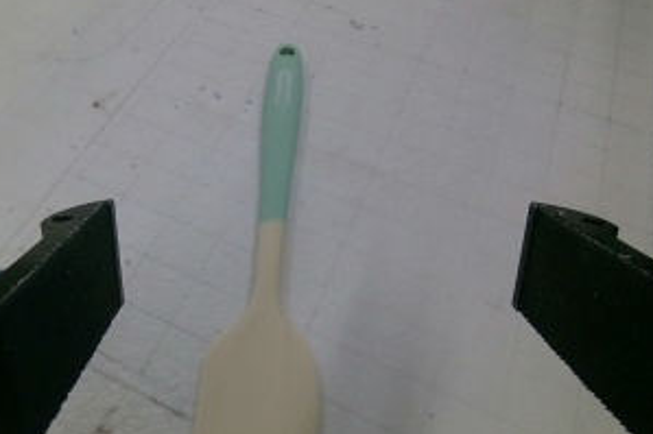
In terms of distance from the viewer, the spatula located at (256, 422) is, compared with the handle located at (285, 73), closer.
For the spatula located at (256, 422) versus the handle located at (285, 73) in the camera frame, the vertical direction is down.
